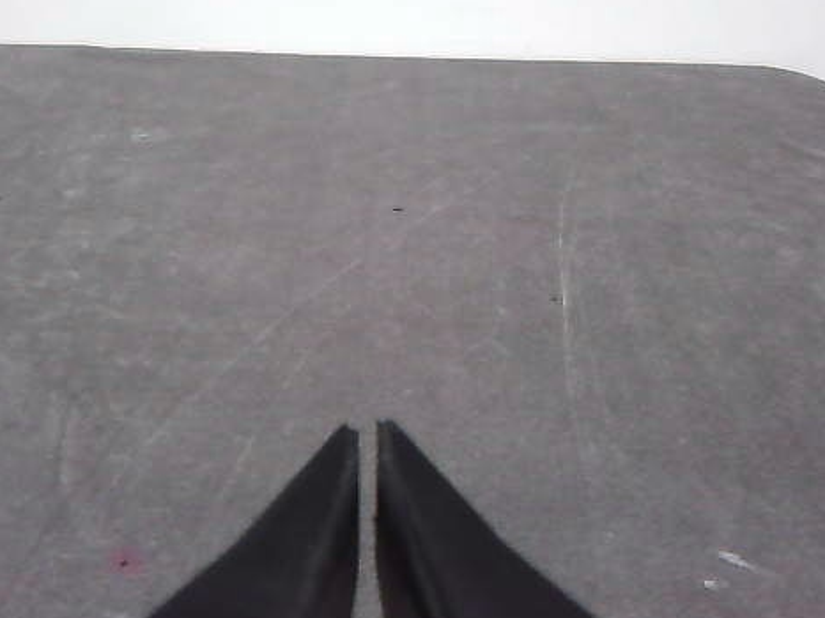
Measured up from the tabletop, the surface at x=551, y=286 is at 0.0 inches.
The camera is 8.4 inches above the tabletop.
